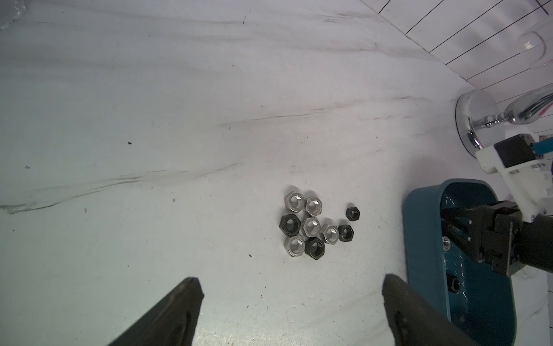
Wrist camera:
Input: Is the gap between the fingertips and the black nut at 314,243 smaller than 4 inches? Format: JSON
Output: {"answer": false}
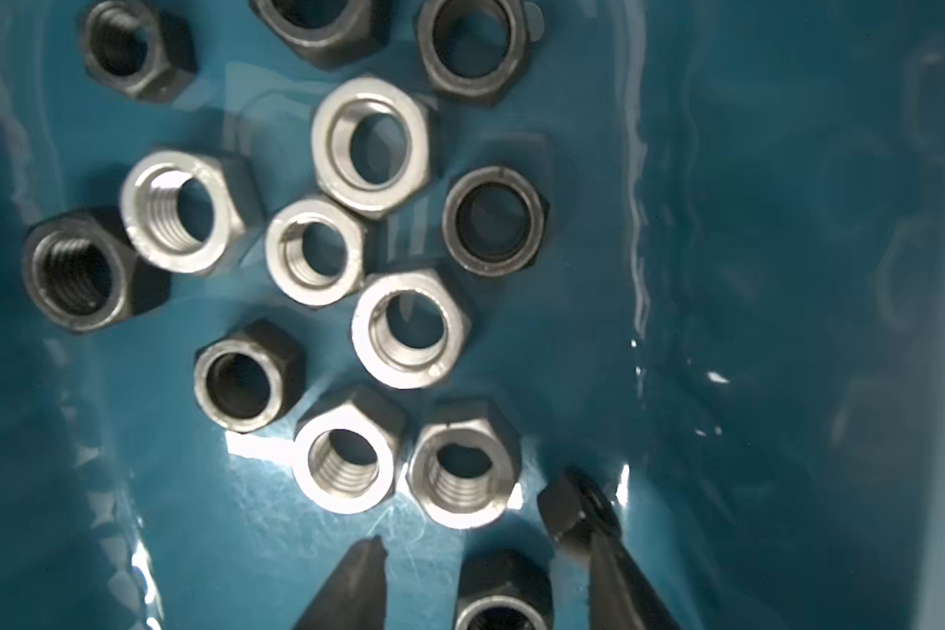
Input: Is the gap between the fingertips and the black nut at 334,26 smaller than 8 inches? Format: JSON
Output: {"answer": true}
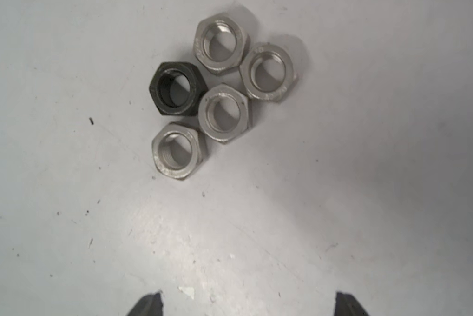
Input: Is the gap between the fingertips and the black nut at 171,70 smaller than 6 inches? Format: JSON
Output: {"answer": true}
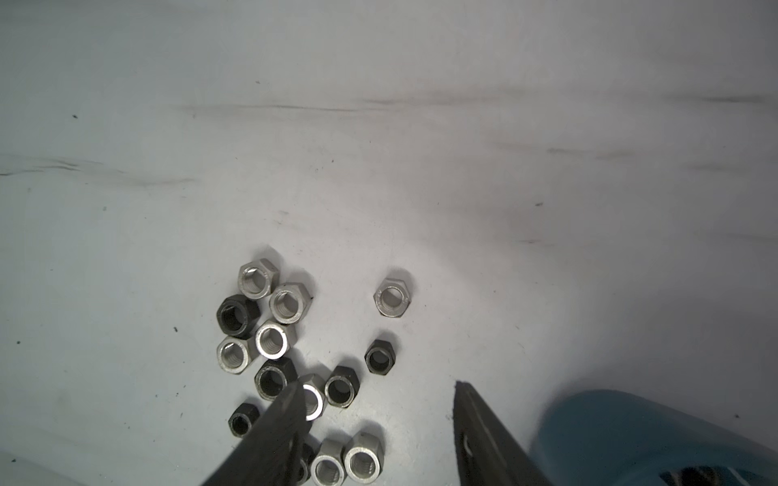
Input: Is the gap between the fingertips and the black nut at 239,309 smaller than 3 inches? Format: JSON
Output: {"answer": false}
